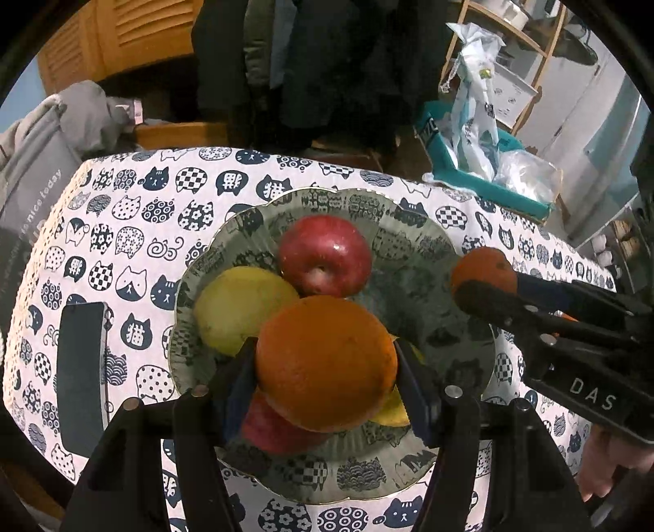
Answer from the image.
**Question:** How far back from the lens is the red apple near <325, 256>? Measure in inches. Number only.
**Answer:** 6.8

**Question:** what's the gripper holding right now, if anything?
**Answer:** it looks to have an orange between its black fingers, above the plate.

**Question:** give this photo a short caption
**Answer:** gripper over a plate of fruit

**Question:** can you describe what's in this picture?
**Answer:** a black gripper reaches over a glass plate of fruit on a table with a cat-print cloth, with a dark phone-like object on the left and a teal bin behind.

